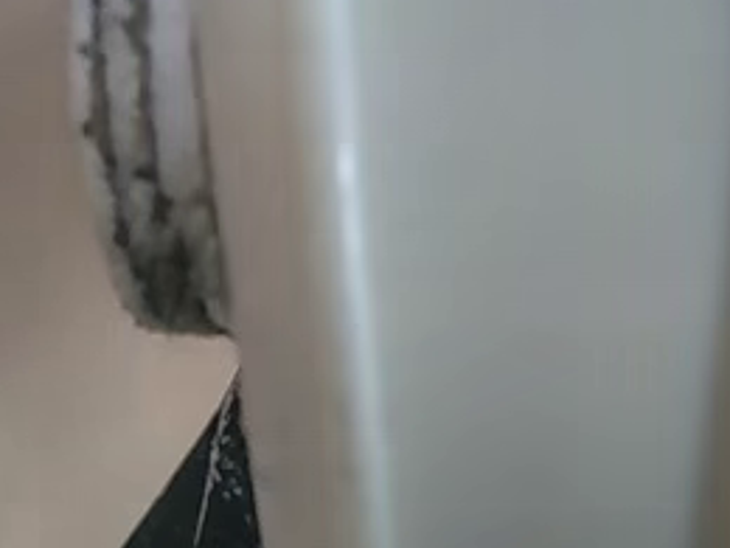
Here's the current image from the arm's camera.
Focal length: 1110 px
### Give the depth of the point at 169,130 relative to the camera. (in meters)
0.056 meters

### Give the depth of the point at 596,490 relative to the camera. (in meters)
0.052 meters

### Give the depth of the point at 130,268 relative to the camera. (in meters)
0.058 meters

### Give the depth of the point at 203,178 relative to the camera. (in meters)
0.056 meters

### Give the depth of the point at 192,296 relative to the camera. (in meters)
0.058 meters

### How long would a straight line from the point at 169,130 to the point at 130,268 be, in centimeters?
0.8 centimeters

